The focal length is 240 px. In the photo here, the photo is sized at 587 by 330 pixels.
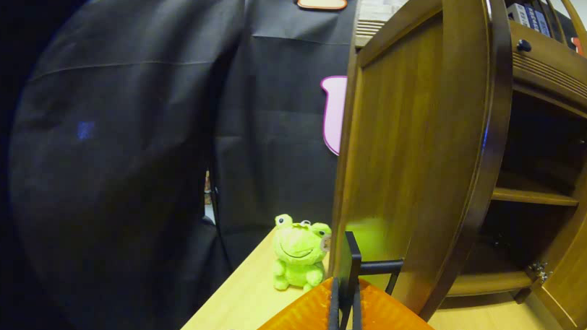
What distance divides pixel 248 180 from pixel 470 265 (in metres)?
0.756

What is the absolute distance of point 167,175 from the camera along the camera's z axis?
0.594 meters

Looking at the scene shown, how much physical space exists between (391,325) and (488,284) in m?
0.506

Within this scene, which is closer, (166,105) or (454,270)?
(454,270)

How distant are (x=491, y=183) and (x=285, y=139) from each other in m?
0.777

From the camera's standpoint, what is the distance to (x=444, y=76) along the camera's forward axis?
0.290ft

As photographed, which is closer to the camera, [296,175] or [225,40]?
[225,40]

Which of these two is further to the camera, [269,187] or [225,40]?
[269,187]

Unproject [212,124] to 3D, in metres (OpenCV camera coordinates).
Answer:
(-0.271, -0.149, 0.720)

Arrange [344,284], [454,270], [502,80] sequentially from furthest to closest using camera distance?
[344,284], [454,270], [502,80]

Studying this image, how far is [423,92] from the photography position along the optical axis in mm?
121

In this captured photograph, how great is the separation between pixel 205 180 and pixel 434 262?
0.782 m

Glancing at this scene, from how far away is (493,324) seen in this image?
25.7cm

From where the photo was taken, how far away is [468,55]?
0.220ft

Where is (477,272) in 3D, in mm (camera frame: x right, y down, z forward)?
(425, 299, 366)

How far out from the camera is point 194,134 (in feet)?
2.141

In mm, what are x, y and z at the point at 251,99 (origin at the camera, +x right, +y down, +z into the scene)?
(-154, -255, 767)

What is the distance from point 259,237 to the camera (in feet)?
2.853

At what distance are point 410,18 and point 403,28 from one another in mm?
14

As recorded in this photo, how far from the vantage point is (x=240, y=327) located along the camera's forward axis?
1.273ft

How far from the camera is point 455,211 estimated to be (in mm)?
80

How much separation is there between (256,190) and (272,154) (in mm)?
163

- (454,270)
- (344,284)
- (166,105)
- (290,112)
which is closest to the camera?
(454,270)
